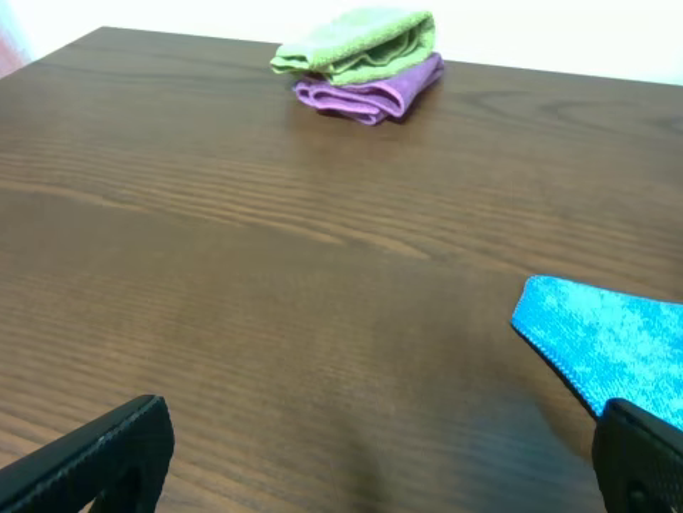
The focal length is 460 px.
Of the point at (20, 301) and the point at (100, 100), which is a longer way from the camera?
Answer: The point at (100, 100).
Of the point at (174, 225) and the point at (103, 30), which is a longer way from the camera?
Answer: The point at (103, 30).
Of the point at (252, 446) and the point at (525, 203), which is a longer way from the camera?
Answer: The point at (525, 203).
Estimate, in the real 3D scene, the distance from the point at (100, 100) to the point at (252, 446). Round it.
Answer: About 44 centimeters.
